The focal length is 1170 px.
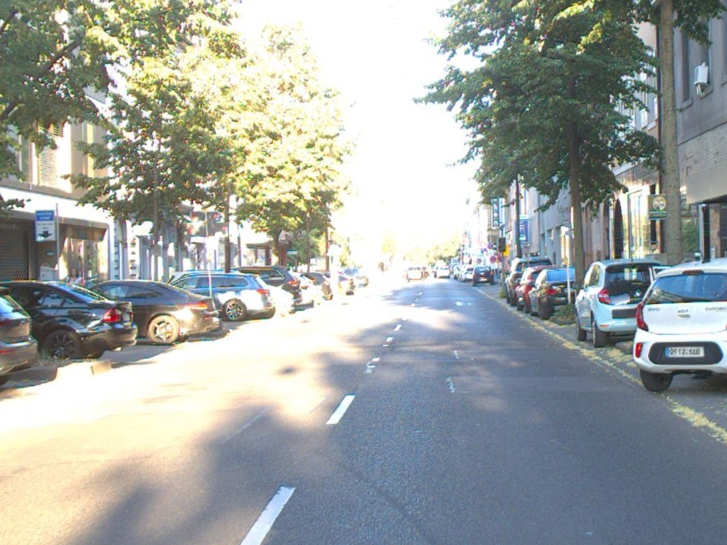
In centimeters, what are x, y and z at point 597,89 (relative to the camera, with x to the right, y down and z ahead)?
(583, -435, 2887)

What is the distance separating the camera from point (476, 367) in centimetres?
1796

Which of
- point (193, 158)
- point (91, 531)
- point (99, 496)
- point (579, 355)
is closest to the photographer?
point (91, 531)

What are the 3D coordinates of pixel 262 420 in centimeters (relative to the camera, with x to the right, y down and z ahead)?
(-104, 146, 1229)

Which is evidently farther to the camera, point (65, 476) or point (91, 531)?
point (65, 476)

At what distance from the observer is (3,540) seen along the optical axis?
713 centimetres

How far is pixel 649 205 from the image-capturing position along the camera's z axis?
111 feet

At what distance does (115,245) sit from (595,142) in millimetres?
20330

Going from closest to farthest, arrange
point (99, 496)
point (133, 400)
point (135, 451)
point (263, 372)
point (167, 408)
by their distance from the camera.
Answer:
point (99, 496) → point (135, 451) → point (167, 408) → point (133, 400) → point (263, 372)

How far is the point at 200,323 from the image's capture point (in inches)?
1052

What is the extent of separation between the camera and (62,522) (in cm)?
758

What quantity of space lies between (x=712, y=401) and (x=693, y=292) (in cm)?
236

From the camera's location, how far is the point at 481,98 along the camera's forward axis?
30.5m

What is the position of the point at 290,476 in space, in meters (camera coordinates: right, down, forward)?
(-0.53, 1.43, 8.71)

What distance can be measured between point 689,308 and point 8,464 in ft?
24.6

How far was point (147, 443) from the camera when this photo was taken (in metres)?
11.0

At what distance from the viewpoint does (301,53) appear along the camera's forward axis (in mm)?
51297

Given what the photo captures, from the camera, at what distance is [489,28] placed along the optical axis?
30.9 metres

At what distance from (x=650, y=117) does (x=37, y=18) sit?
24764 mm

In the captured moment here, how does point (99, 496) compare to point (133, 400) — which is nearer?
point (99, 496)

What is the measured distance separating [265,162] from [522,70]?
13097 millimetres

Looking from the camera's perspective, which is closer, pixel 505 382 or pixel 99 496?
pixel 99 496

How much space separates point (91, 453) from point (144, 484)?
1.98m
